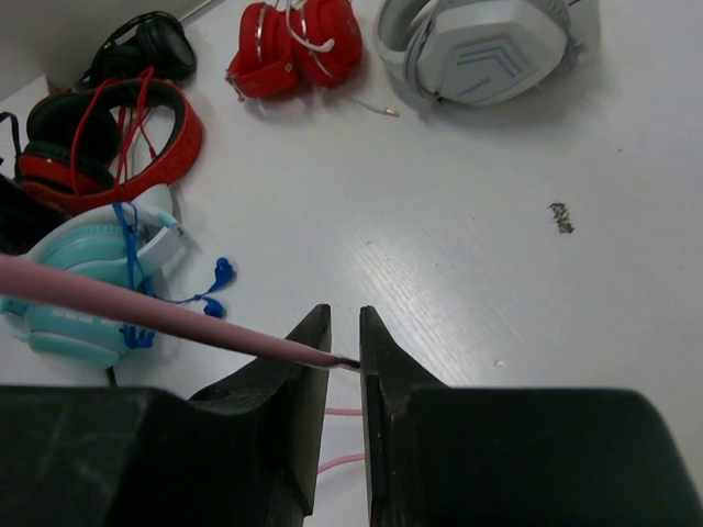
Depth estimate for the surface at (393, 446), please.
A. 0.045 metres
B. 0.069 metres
A.
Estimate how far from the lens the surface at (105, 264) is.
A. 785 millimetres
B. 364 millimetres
B.
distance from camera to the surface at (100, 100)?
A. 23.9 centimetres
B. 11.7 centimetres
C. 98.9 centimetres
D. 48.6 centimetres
D.
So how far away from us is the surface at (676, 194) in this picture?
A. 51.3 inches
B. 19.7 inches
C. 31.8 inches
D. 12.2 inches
D.
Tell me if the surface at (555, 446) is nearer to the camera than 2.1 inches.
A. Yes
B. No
A.
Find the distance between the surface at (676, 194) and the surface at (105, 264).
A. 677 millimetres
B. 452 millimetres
B.
